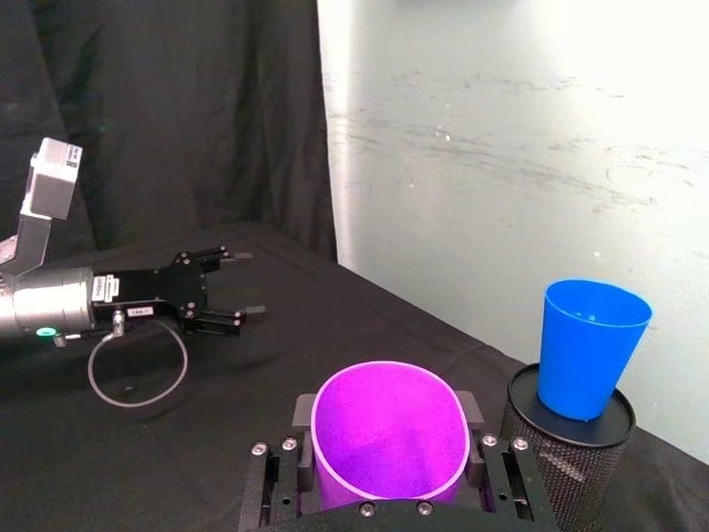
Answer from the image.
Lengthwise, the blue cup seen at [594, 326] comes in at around 9.5 cm.
